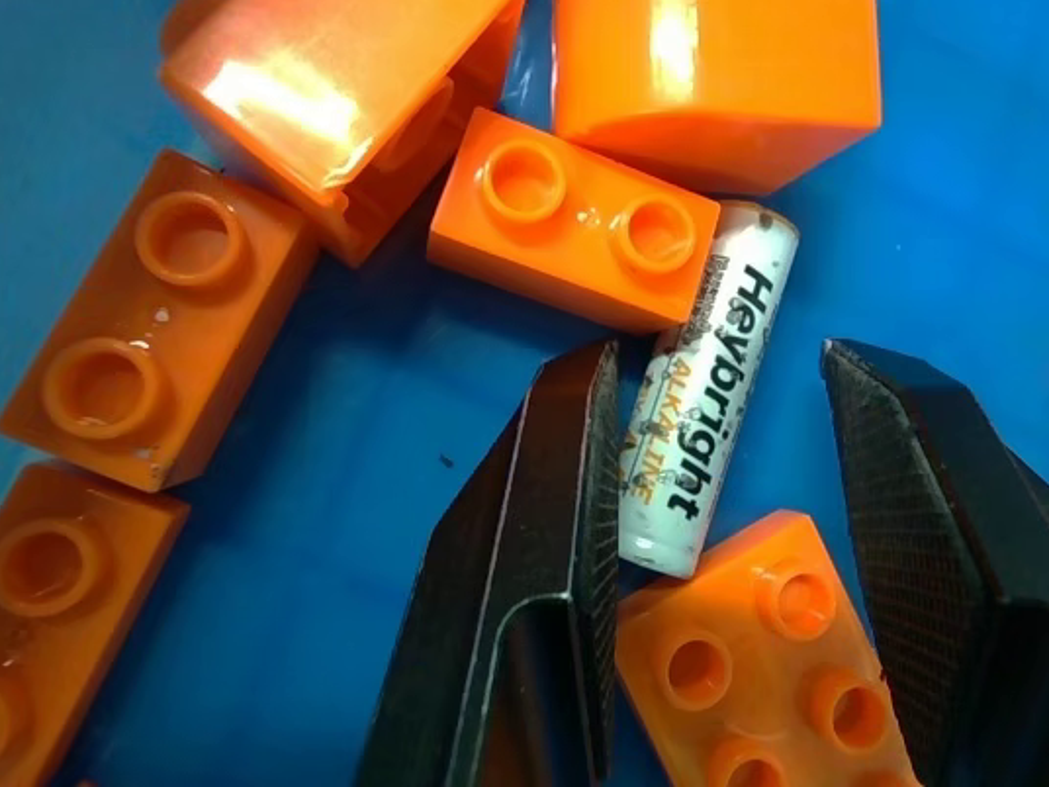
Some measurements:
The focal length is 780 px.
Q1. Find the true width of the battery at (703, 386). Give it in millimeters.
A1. ~14 millimeters

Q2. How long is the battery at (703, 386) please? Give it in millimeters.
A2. ~50 millimeters

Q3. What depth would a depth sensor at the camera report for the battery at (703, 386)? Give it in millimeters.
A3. ~101 millimeters

